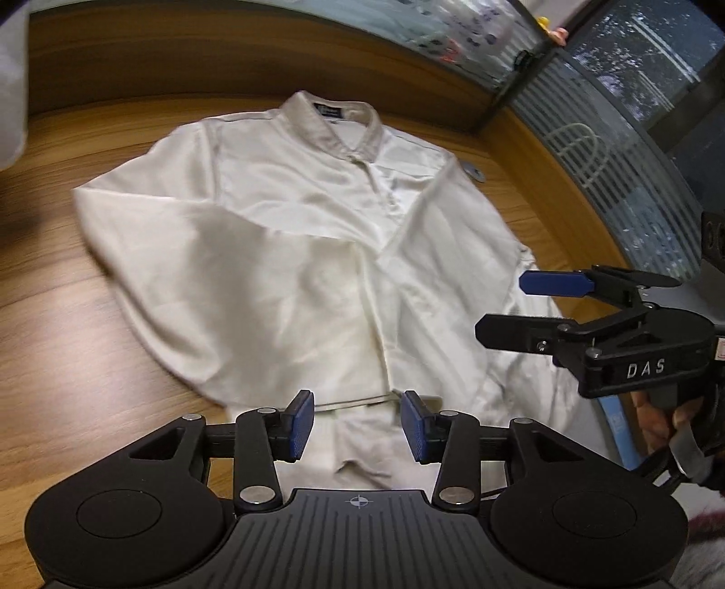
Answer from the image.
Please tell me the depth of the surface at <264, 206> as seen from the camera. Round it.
It's roughly 11 in from the lens.
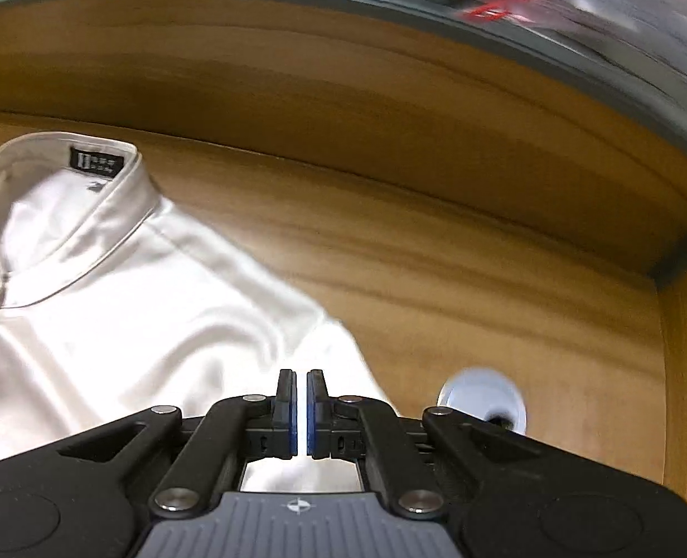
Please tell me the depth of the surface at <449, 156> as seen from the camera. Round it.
It's roughly 11 in from the lens.
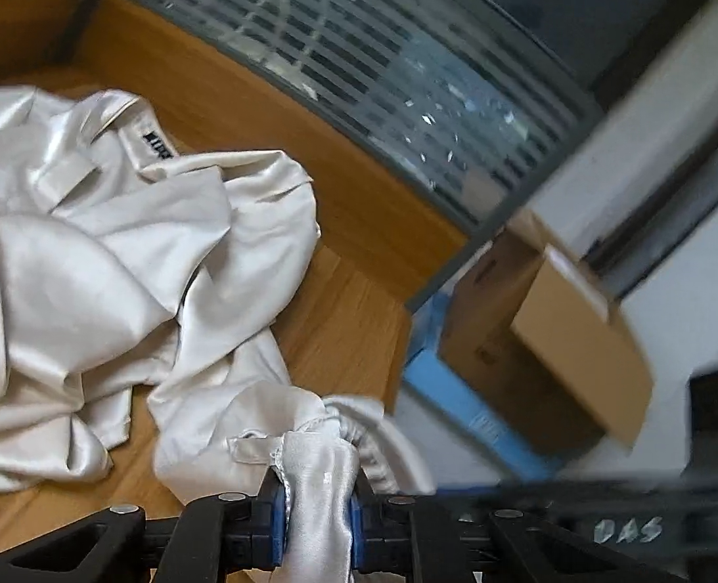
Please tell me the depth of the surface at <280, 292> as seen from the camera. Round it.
It's roughly 16 in from the lens.
